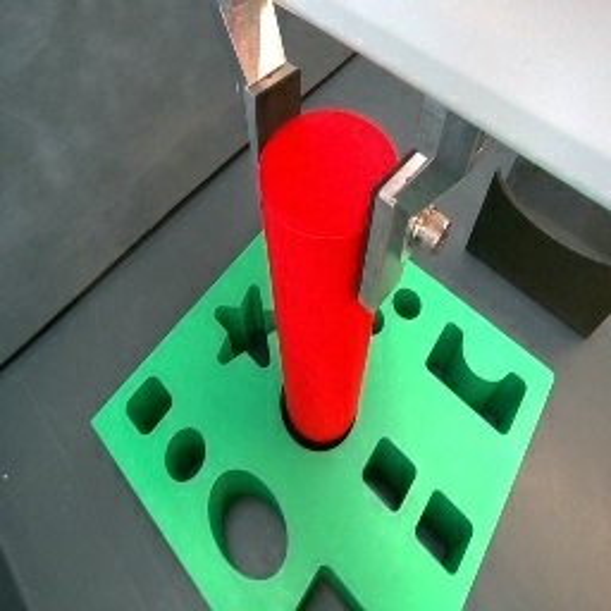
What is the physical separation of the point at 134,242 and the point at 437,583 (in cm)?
34.6

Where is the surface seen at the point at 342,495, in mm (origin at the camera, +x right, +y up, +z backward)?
(27, -87, -232)

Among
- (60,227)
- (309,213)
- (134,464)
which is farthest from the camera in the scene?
(60,227)

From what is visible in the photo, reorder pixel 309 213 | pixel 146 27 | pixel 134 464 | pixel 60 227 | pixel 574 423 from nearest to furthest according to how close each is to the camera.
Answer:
pixel 309 213 → pixel 134 464 → pixel 574 423 → pixel 60 227 → pixel 146 27

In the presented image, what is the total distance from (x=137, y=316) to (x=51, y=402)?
88 millimetres

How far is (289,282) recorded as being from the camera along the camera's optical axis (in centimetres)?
14.6

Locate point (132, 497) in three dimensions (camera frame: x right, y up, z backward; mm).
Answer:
(-126, -108, -283)

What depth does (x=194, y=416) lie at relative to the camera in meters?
0.26

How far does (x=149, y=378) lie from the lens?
0.27 meters

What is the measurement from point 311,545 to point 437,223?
0.547ft

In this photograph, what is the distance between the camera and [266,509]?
275 mm

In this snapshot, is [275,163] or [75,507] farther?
[75,507]

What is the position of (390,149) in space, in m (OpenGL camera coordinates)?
(0.035, 0.045, -0.140)

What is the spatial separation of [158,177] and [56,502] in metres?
0.24

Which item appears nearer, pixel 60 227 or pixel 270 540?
pixel 270 540

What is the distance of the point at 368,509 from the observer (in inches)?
8.96

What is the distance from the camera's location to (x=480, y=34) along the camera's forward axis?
0.07 m

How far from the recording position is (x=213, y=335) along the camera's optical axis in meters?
0.28

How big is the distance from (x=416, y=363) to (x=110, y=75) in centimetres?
35.0

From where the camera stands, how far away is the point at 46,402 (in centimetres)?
31.8

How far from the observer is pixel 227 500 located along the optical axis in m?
0.27

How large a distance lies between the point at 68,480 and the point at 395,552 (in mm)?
247

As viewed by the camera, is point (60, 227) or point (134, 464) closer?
point (134, 464)
